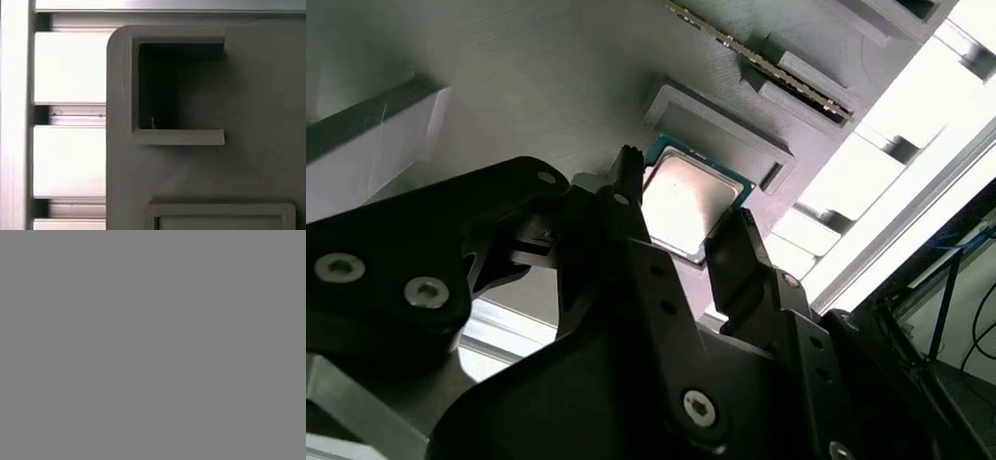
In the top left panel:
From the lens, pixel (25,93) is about 19.7 cm away.
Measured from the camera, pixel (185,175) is 18.2 cm away.
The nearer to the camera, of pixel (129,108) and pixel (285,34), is pixel (129,108).
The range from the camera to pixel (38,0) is 19.8 cm.
